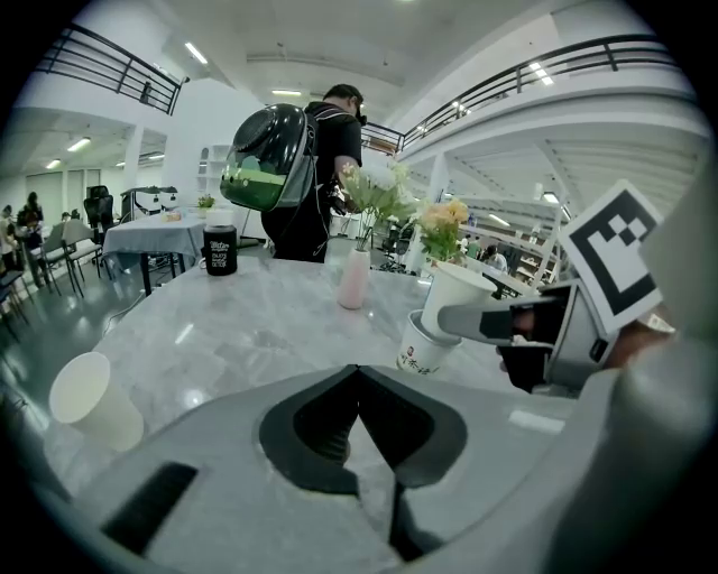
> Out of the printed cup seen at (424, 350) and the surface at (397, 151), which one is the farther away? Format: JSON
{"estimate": "surface at (397, 151)"}
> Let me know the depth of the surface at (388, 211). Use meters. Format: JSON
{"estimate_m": 0.319}
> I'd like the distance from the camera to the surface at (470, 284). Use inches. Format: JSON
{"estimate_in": 5.5}
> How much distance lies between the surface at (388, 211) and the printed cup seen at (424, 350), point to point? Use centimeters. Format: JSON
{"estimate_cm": 26.0}
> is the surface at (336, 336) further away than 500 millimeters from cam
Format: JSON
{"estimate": false}
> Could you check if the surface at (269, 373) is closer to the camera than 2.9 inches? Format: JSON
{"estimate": false}
